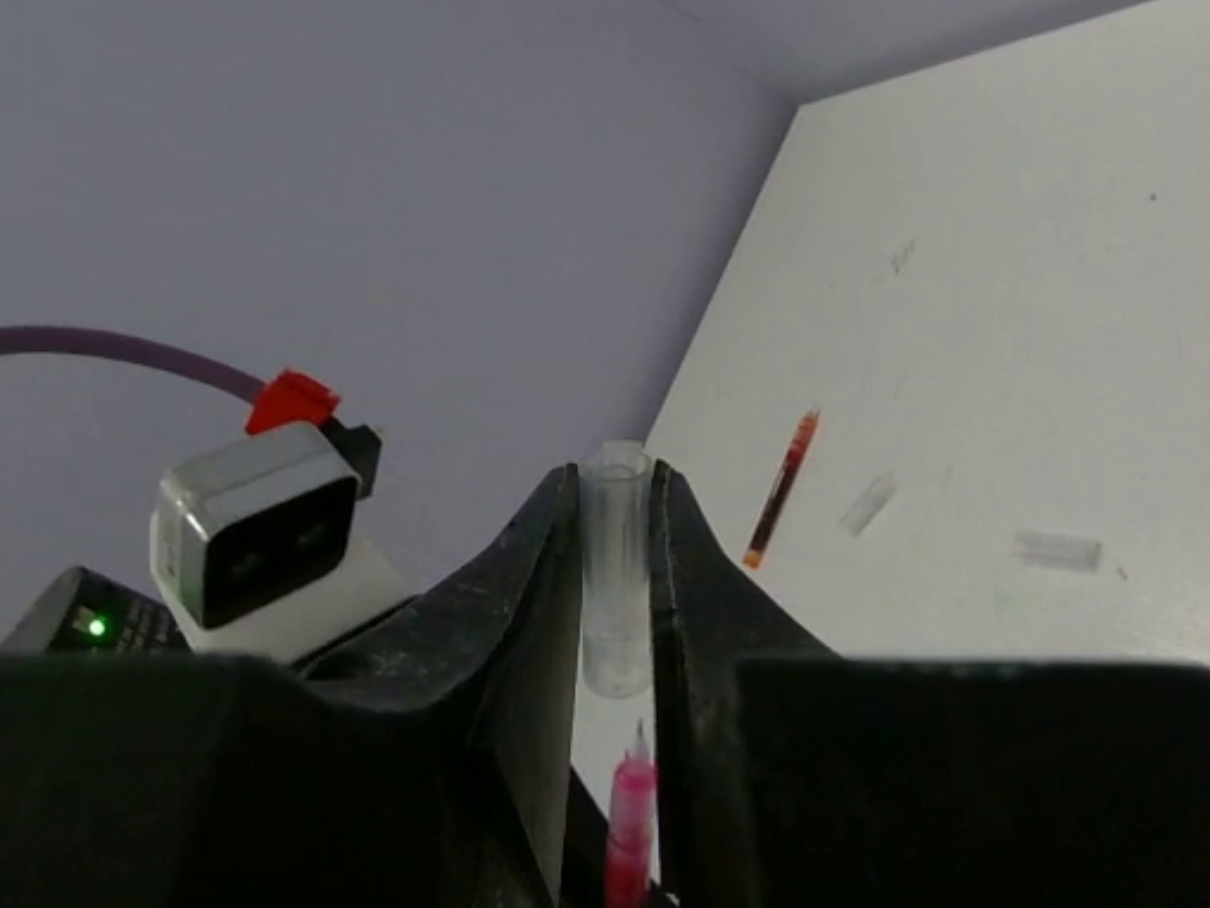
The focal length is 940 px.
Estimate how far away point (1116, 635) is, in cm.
40.7
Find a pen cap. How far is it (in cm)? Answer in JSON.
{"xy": [619, 474], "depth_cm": 13.9}
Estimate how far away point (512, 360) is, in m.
0.818
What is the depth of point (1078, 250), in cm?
52.3
